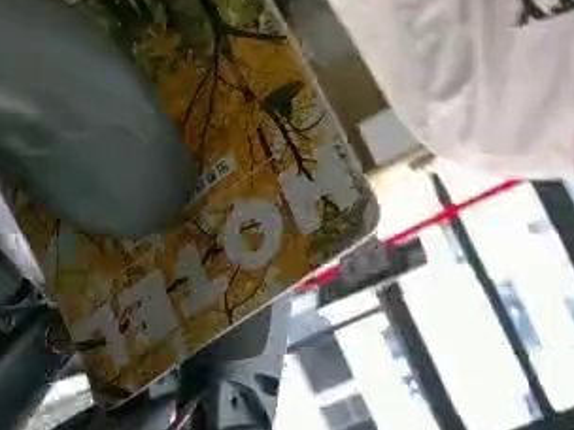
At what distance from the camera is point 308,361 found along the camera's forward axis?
17.015 ft

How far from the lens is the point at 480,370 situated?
4.994m

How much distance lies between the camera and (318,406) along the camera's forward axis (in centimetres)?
513.1

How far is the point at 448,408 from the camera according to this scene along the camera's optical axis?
16.369 ft

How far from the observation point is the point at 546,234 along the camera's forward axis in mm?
5010

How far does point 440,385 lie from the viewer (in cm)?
501.1

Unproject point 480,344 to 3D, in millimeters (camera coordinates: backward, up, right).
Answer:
(-5012, -784, 1138)

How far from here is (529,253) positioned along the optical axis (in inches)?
197.61

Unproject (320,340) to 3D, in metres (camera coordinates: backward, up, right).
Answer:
(-5.193, -0.801, 0.196)

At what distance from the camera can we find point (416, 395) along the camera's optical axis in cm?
502.7

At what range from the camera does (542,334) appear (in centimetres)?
494.3
